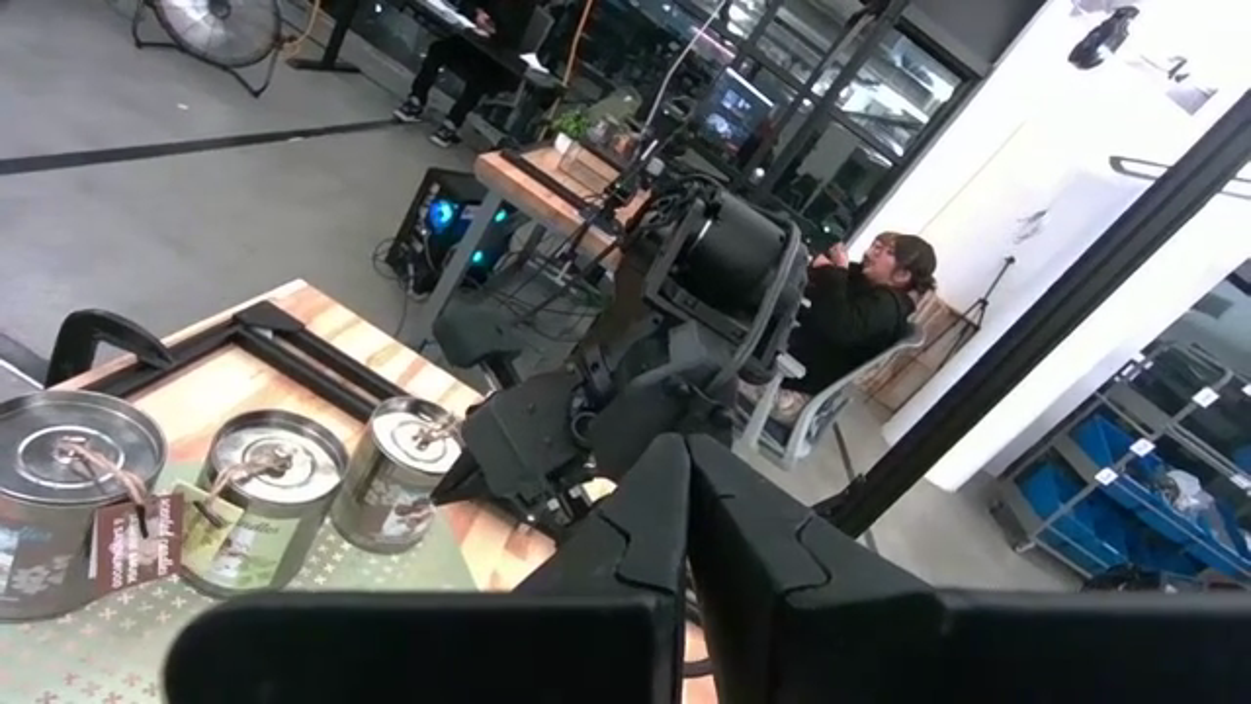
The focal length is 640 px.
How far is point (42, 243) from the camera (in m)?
1.903
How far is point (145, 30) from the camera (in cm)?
334.5
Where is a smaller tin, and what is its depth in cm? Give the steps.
Location: (405, 452)
Edges: (366, 550), (427, 402)
Apparent span = √((427 − 366)² + (550 − 402)²) = 160 px
True span ≈ 11.9 cm
Depth = focal length × true span ÷ apparent span = 640 × 11.9 ÷ 160 = 47.6 cm
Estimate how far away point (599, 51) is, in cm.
422.0
